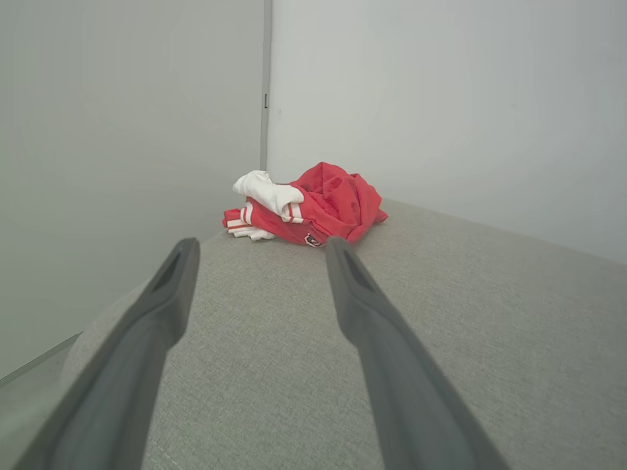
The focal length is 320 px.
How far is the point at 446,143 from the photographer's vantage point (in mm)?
705

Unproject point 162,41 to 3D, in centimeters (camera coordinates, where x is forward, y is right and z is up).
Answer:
(53.6, -27.3, 35.3)

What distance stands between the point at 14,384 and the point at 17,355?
0.194 ft

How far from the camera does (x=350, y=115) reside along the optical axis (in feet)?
2.558

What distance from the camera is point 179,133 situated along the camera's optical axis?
63.6 cm

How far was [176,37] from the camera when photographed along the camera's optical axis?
55.9 cm

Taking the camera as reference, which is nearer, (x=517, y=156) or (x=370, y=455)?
(x=370, y=455)

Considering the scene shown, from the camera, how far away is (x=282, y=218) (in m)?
0.378

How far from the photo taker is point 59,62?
406mm

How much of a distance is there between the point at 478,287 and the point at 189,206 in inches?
23.85

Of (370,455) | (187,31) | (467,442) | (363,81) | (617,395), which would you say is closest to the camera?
(467,442)

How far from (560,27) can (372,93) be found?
336 mm

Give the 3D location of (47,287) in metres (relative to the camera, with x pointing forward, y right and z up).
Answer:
(0.493, -0.454, -0.091)

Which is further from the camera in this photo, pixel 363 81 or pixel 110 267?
pixel 363 81

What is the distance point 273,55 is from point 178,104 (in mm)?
328

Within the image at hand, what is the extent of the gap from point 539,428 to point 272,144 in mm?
839

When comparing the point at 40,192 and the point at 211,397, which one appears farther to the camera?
the point at 40,192

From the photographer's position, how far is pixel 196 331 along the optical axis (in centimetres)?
28.1

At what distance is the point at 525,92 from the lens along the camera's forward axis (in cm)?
60.9

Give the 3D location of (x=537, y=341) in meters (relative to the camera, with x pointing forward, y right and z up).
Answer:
(0.300, 0.195, -0.093)

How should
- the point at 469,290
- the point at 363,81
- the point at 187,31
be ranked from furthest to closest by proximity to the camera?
the point at 363,81 → the point at 187,31 → the point at 469,290

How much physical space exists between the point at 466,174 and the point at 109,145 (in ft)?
2.308

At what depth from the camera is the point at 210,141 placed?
0.720m
